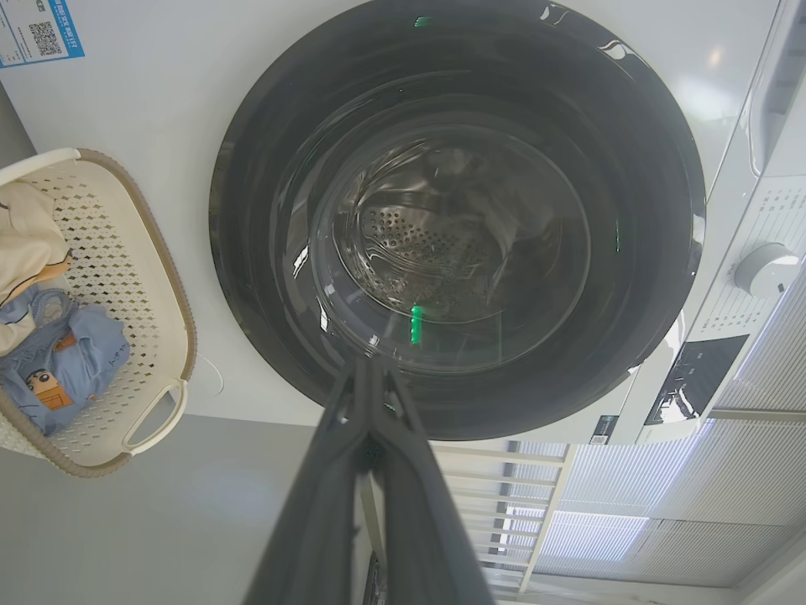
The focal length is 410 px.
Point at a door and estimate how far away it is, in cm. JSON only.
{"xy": [649, 168], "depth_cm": 33.1}
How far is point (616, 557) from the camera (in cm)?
219.1
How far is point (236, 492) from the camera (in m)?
0.911
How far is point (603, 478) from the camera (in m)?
1.827
